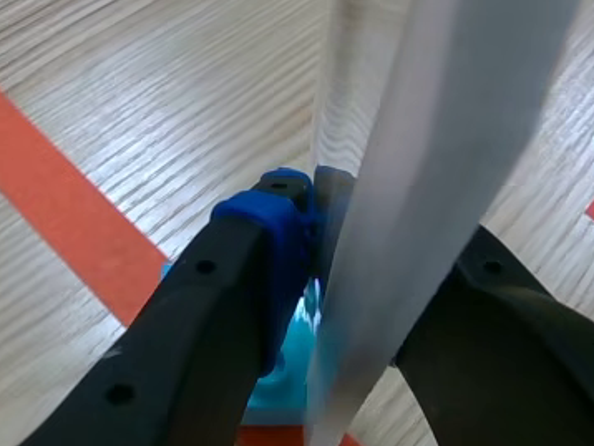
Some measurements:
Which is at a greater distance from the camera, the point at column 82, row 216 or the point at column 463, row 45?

the point at column 82, row 216

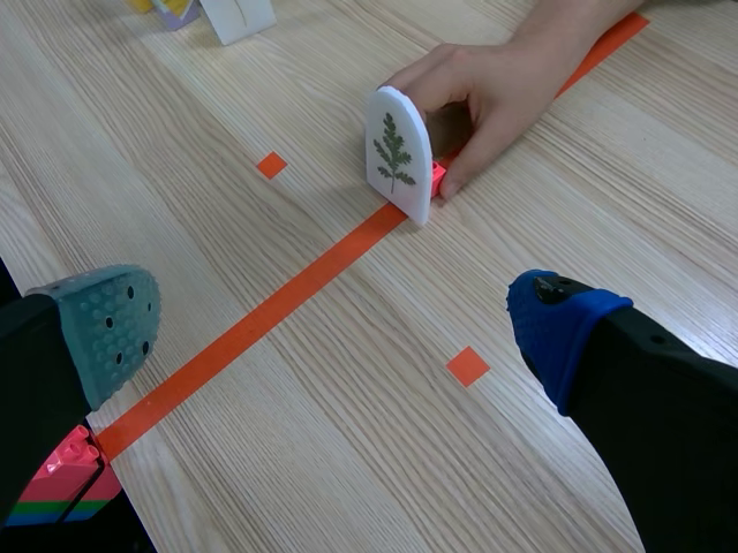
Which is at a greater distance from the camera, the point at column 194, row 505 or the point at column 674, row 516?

the point at column 194, row 505

